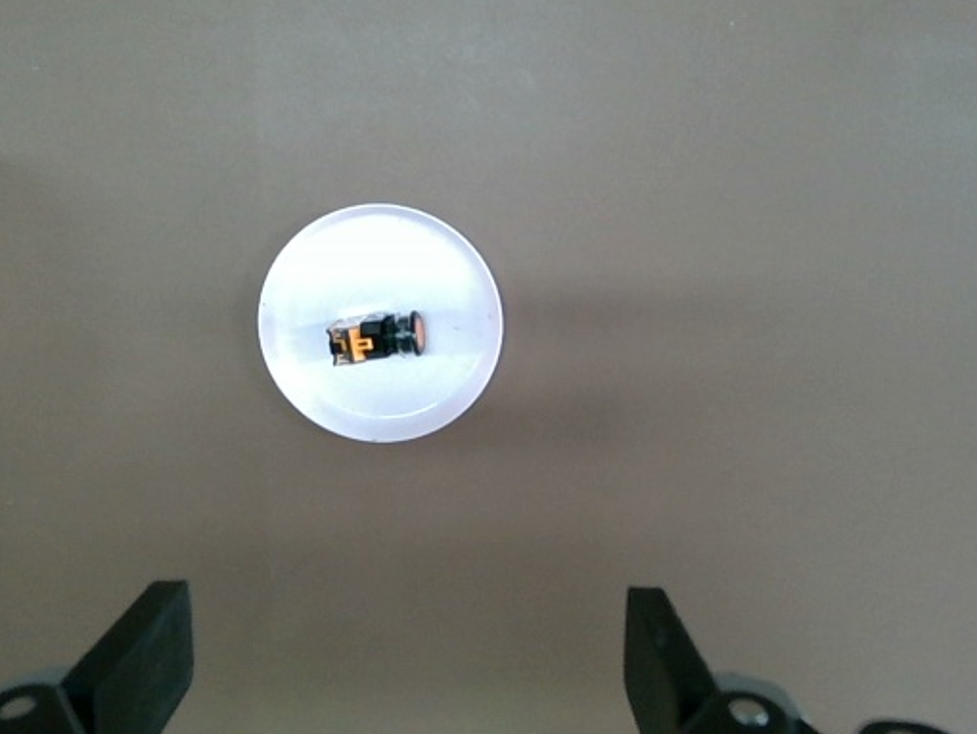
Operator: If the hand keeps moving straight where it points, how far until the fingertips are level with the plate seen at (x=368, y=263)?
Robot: 0.381 meters
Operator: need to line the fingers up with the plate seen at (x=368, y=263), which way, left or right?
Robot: left
